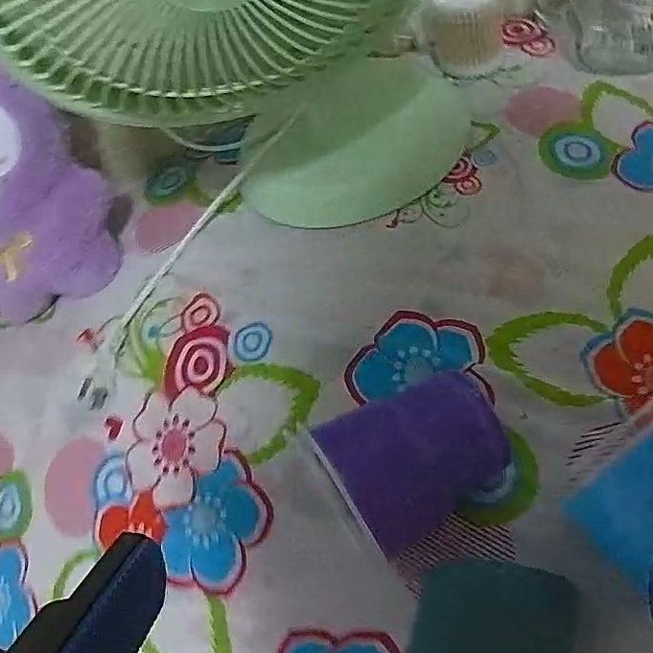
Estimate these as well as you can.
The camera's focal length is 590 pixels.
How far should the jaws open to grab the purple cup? Around 0.071 meters, I'd say.
